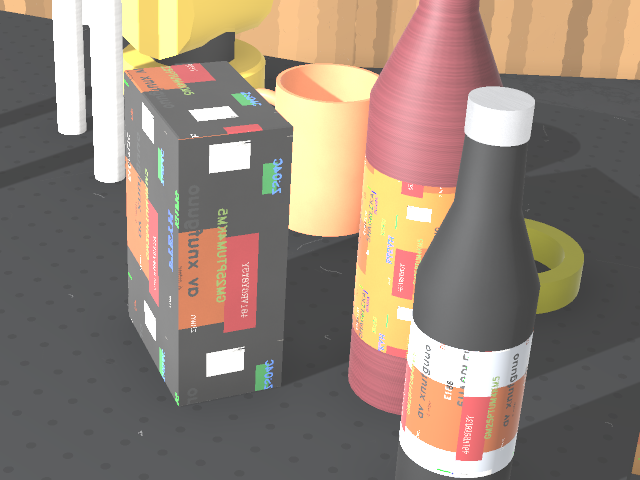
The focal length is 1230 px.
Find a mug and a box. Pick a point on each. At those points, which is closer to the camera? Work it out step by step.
Mug: pixel (325, 144), depth: about 89.0 cm
Box: pixel (207, 227), depth: about 67.5 cm
Compare the depths: 67.5 < 89.0
Closer to the camera: box
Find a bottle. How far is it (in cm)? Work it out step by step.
Position in the image: (474, 308)
Opposite edges: (416, 279), (538, 293)
Apparent size = sqrt((538 - 416)^2 + (293 - 279)^2) = 123 px
Physical size: about 5.8 cm
Distance from the camera = focal length * physical size / apparent size = 1230 * 5.8 / 123 = 58.0 cm
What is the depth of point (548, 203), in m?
0.998
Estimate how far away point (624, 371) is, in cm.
78.3
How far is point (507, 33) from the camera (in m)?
3.659
